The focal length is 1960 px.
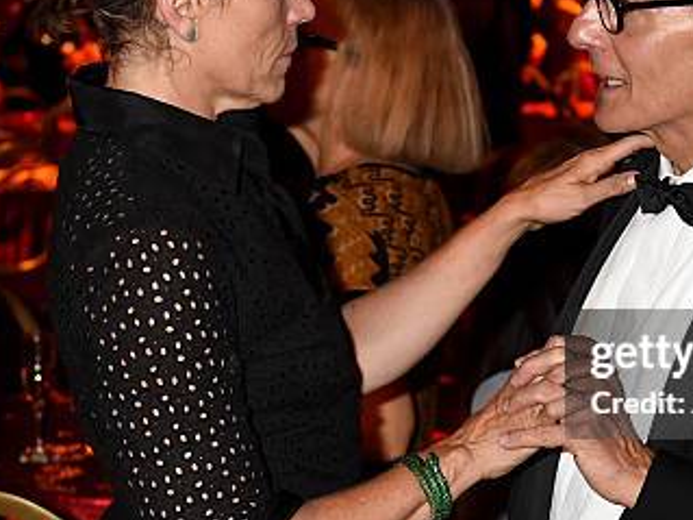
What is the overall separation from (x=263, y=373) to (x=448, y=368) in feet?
8.33

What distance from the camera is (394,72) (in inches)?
127

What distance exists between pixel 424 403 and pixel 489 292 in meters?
0.23

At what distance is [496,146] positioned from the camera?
293 inches

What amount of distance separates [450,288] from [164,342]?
2.18ft

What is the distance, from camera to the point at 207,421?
5.88 ft

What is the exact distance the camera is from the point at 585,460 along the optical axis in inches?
73.7

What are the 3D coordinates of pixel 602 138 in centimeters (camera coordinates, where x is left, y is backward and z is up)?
(-45, -340, 21)

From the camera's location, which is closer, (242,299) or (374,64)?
(242,299)

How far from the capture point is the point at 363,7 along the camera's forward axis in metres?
3.24

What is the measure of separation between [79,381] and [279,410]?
22cm

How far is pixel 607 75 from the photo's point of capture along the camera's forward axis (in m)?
2.08

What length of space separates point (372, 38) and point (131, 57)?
129 cm

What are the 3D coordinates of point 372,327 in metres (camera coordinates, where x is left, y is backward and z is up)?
(-0.03, -2.39, -0.08)

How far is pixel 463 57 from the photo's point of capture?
328 centimetres

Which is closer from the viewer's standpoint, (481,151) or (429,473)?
(429,473)

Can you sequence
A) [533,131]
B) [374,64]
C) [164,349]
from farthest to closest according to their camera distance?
[533,131] > [374,64] > [164,349]

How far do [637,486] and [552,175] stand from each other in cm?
53

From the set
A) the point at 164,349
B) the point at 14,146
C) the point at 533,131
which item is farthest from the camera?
the point at 533,131

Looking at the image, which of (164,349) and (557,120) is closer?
(164,349)

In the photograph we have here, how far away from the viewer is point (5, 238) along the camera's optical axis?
5.86 meters

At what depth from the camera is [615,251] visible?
2.22m

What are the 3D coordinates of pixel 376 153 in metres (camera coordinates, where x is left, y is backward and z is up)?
(-0.05, -3.23, 0.18)
